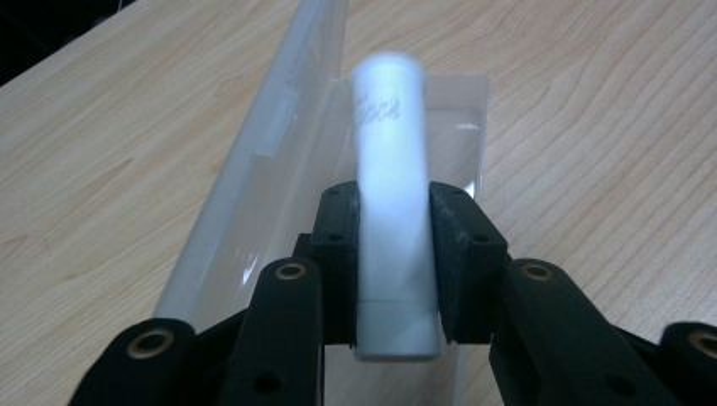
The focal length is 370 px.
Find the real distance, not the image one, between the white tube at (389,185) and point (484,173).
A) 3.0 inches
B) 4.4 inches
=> A
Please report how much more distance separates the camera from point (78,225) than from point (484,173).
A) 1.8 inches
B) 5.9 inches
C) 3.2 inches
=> A
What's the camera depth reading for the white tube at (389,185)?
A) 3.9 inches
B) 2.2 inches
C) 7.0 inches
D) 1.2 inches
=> A
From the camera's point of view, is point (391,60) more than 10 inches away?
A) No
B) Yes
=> A
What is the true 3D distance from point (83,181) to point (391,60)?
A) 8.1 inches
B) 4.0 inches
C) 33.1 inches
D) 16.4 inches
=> A
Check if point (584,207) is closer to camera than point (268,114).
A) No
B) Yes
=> A
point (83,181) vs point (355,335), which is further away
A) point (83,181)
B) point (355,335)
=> A
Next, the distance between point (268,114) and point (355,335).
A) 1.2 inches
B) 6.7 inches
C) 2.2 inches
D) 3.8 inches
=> C
